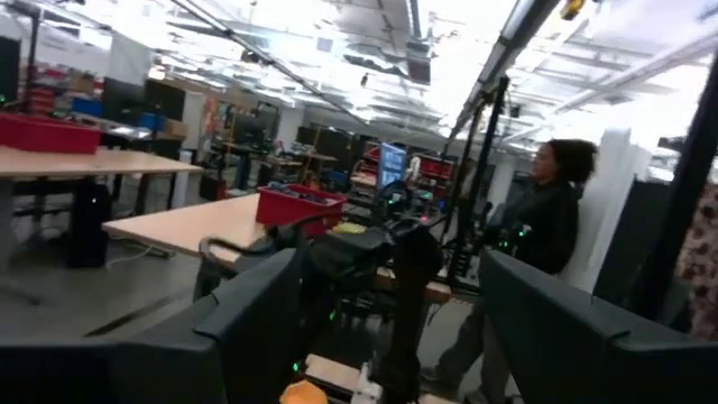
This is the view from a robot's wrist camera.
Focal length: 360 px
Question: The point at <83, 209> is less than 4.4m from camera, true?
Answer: Yep.

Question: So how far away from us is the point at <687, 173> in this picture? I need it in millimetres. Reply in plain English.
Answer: Measured from the camera, the point at <687, 173> is 576mm away.

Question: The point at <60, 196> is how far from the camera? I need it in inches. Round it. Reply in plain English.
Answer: The distance from the camera to the point at <60, 196> is 129in.

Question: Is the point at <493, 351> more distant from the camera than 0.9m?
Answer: Yep.

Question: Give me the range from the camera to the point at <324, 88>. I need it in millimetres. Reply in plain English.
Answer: The point at <324, 88> sits 5397mm from the camera.

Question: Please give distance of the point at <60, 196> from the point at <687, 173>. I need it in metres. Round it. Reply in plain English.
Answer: The estimated distance from the point at <687, 173> to the point at <60, 196> is 4.24m.

